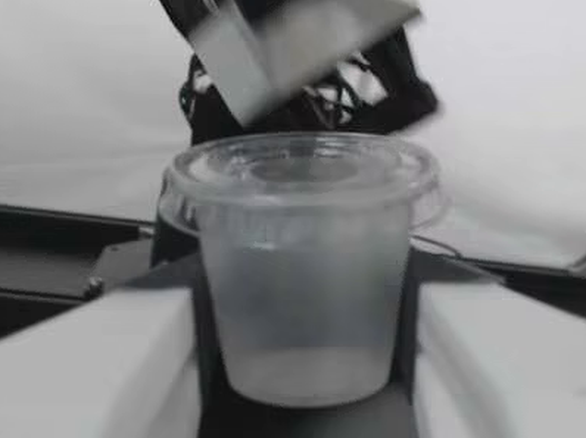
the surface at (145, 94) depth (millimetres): 871
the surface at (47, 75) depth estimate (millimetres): 845
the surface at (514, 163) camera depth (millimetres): 814
